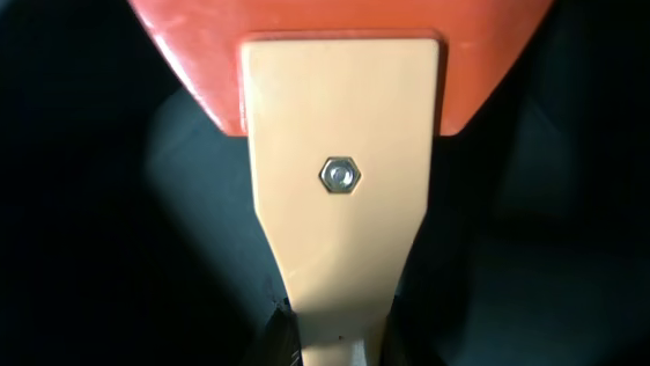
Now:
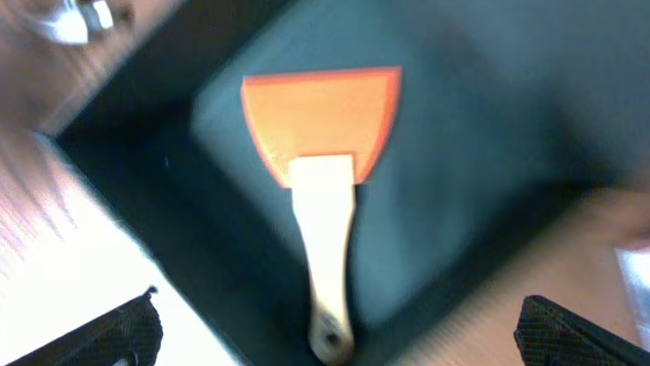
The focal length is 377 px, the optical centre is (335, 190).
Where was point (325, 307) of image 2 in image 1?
out of view
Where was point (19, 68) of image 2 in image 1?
out of view
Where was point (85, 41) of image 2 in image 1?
out of view
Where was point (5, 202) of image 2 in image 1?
out of view
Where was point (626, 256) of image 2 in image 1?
out of view
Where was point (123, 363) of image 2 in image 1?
on the gripper
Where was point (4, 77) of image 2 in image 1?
out of view
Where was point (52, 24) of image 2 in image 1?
out of view
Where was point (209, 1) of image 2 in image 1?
out of view
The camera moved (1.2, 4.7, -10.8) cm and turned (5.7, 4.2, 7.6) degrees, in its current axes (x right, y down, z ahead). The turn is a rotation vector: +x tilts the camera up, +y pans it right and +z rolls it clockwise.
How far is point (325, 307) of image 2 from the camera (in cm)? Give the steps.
Same point in image 1: out of view, so can't triangulate
Depth by eye ≈ 24.2 cm
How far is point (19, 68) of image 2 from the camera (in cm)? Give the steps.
Same point in image 1: out of view, so can't triangulate
Depth by eye ≈ 26.7 cm
